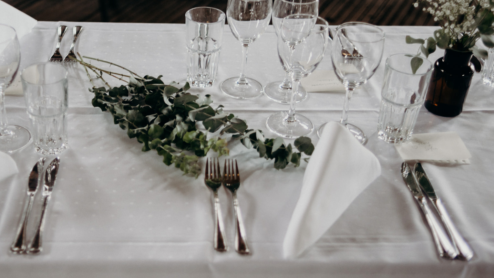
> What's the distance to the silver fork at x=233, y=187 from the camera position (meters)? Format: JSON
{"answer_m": 1.052}
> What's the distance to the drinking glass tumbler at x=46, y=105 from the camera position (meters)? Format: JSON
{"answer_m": 1.108}
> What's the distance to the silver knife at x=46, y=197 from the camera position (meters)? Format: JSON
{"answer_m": 1.034}
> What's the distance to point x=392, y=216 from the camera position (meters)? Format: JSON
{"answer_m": 1.017}
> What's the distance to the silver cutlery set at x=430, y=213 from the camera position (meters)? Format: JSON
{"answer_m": 1.017}
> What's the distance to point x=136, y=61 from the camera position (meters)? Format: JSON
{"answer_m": 1.398}
